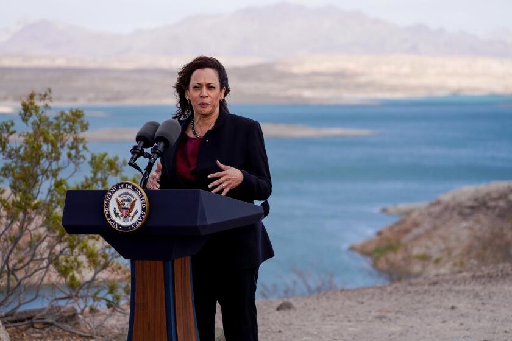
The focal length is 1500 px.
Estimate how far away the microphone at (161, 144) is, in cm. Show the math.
Edge pixels: (179, 122), (139, 184)
True size across the view ≈ 26.9 cm
Apparent size = √((179 - 139)² + (184 - 122)²) = 74 px
Depth = focal length · true size / apparent size = 1500 · 26.9 / 74 = 545.3 cm
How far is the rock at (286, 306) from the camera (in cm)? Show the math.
Edge pixels: (275, 308), (294, 306)
True size across the view ≈ 18.6 cm
Apparent size = √((294 - 275)² + (308 - 306)²) = 19 px
Depth = focal length · true size / apparent size = 1500 · 18.6 / 19 = 1468.4 cm
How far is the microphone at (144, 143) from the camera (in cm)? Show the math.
Edge pixels: (153, 120), (136, 170)
True size across the view ≈ 19.9 cm
Apparent size = √((153 - 136)² + (170 - 120)²) = 53 px
Depth = focal length · true size / apparent size = 1500 · 19.9 / 53 = 563.2 cm
